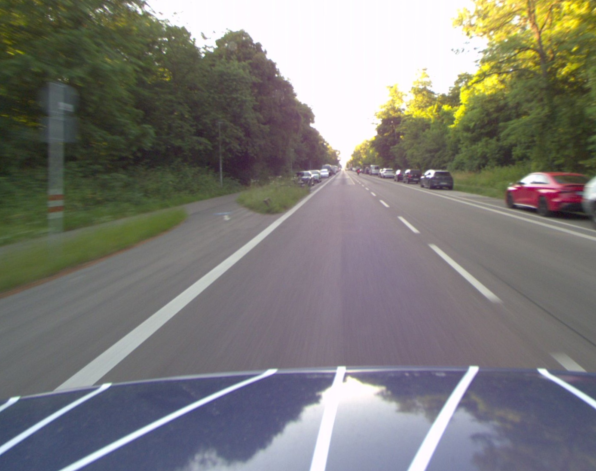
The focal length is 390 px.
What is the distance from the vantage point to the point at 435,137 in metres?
51.2

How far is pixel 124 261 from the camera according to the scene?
8597 mm

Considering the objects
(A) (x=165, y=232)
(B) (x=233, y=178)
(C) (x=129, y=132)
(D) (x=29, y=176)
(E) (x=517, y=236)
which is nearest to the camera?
(E) (x=517, y=236)

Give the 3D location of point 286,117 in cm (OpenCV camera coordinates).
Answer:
(-101, -1130, 3660)

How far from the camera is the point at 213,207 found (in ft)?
62.9

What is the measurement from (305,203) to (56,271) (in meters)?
12.7

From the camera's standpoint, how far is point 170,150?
27.1 metres

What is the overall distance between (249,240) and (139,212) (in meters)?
9.32

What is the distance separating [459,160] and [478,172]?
4.71m

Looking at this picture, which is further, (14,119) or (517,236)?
(14,119)

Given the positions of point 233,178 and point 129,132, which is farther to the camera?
point 233,178

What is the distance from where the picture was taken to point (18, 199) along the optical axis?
1387 cm

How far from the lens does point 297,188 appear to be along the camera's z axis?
22.8 m

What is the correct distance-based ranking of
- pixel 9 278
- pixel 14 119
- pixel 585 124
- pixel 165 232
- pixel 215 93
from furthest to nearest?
pixel 215 93, pixel 585 124, pixel 14 119, pixel 165 232, pixel 9 278

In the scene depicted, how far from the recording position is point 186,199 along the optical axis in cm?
2212

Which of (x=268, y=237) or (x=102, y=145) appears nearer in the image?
(x=268, y=237)

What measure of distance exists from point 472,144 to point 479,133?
1468 mm

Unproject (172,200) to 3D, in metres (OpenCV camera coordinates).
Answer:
(-6.52, -2.00, 21.52)

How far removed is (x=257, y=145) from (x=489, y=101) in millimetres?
28793

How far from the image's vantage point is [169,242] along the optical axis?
1047 cm

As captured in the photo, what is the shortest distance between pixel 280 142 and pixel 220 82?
8.50m

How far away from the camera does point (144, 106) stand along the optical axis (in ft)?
87.7

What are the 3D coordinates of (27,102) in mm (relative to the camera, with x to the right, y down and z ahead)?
(-12030, -6070, 18349)
